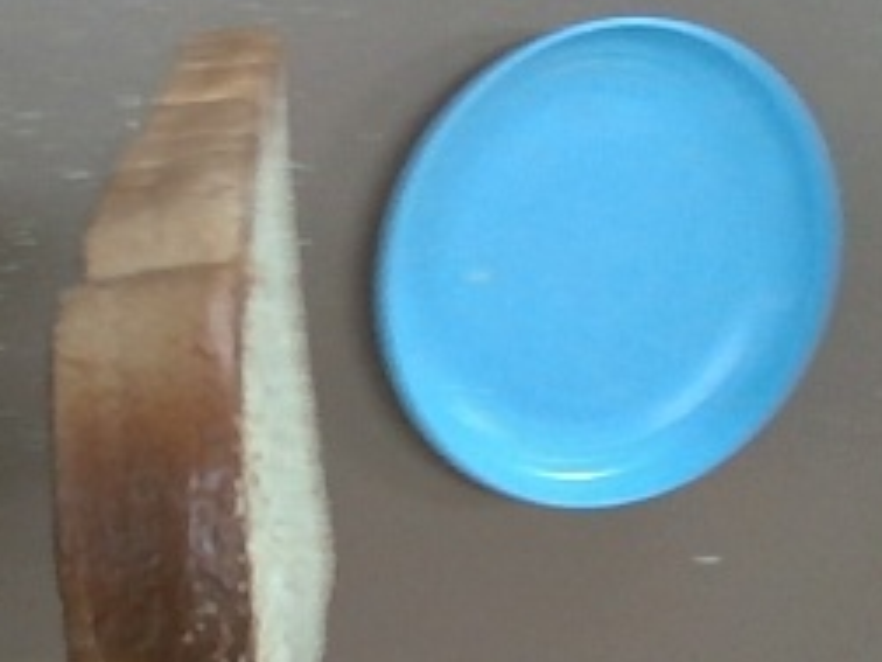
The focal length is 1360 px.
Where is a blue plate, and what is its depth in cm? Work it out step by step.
Position in the image: (610, 239)
Edges: (609, 22), (609, 502)
Apparent size = 502 - 22 = 480 px
Physical size ≈ 19.4 cm
Distance from the camera = focal length × physical size / apparent size = 1360 × 19.4 / 480 = 55.0 cm
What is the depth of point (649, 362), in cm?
56.6
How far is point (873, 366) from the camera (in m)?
0.61
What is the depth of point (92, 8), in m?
0.48
